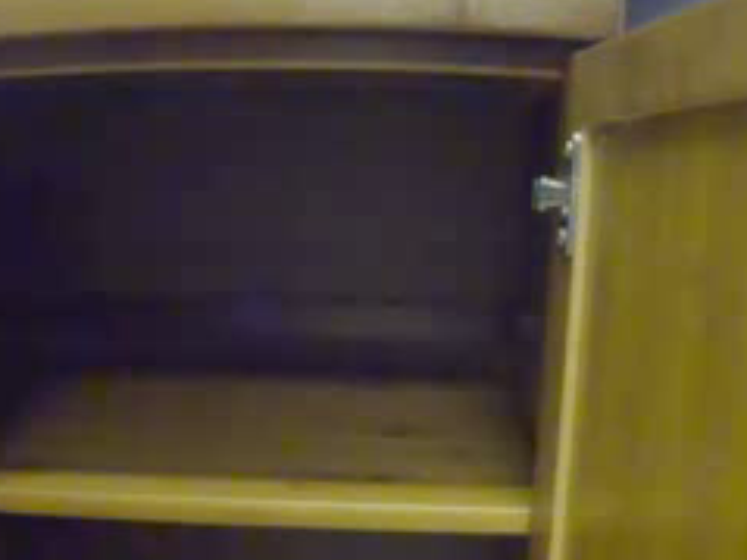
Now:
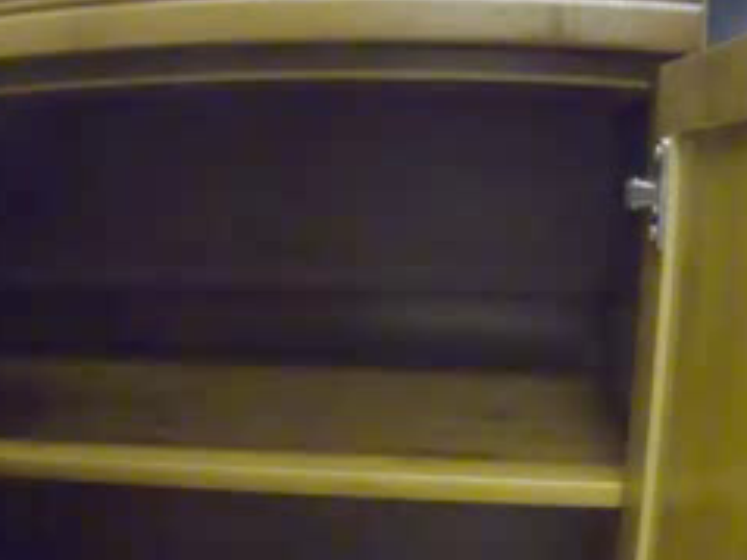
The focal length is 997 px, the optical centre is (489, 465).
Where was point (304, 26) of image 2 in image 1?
[185, 12]
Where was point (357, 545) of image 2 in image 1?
out of view
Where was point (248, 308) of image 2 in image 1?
[138, 315]
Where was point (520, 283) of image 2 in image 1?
[408, 287]
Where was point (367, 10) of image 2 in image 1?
out of view
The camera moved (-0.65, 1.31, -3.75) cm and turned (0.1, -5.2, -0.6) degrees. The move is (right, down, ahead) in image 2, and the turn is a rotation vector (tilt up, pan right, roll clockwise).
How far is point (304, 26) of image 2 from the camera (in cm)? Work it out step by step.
Match in image 1: (185, 12)
Lens distortion: too large to triangulate
Depth by eye ≈ 41.0 cm
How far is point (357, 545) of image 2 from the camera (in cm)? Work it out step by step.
Match in image 1: out of view, so can't triangulate
Depth by eye ≈ 88.2 cm
